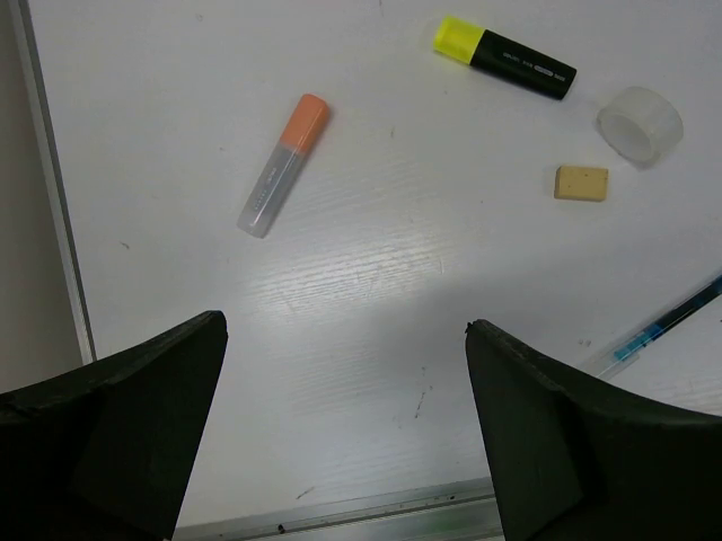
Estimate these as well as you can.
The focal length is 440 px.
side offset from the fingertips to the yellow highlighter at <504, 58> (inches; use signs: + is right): +4.2
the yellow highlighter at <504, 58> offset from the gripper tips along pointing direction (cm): 24.1
